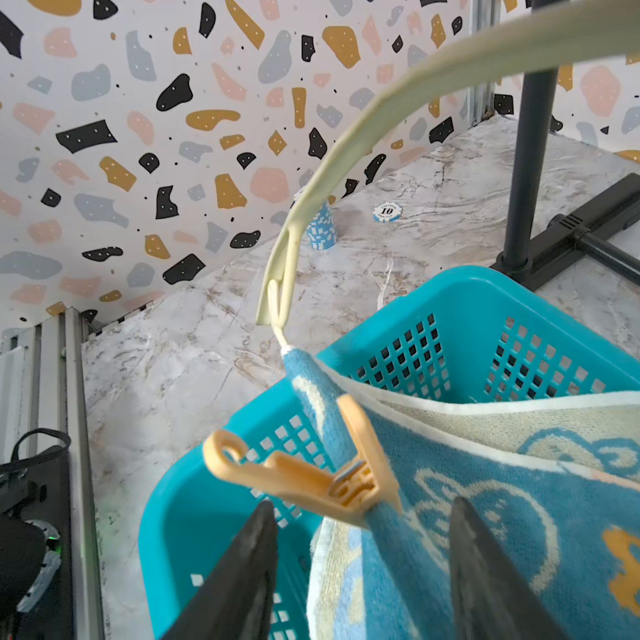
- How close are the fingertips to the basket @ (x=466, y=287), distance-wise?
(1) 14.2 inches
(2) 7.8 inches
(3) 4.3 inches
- 2
